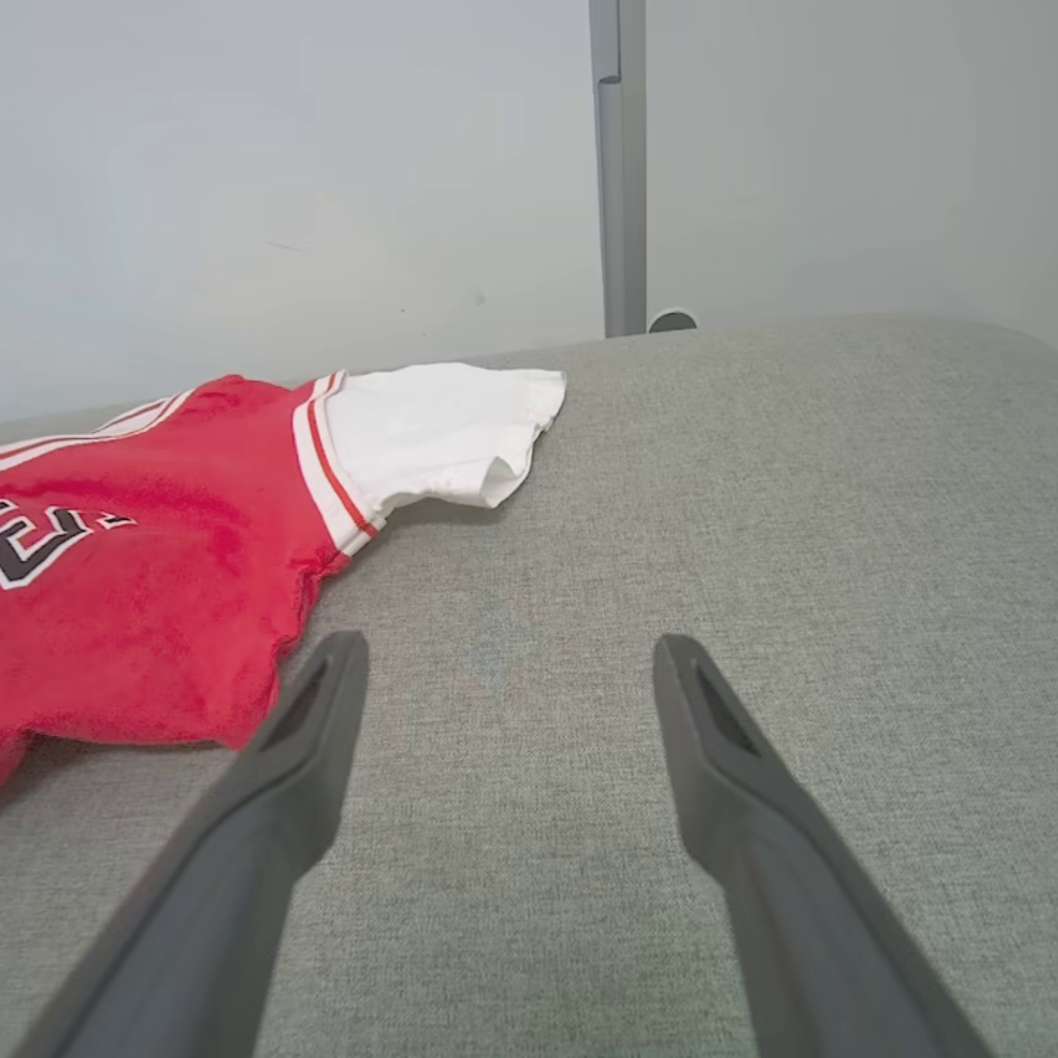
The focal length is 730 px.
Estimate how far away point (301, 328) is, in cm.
60.0
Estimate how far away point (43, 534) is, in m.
0.246
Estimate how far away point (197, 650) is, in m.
0.228
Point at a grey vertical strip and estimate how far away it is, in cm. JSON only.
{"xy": [623, 218], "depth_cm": 59.3}
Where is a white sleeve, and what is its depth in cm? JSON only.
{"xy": [434, 423], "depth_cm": 33.6}
